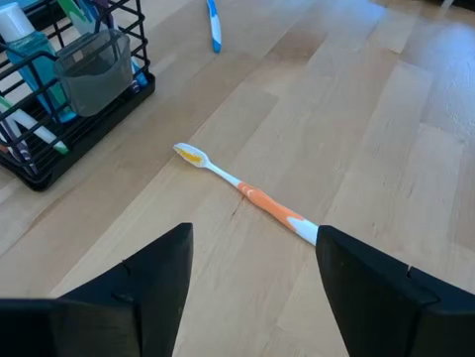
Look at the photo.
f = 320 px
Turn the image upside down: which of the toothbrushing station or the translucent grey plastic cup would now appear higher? the toothbrushing station
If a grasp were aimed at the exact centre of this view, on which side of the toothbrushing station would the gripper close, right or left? right
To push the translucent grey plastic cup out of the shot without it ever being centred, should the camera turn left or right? right
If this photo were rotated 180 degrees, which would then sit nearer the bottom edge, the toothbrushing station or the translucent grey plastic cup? the translucent grey plastic cup
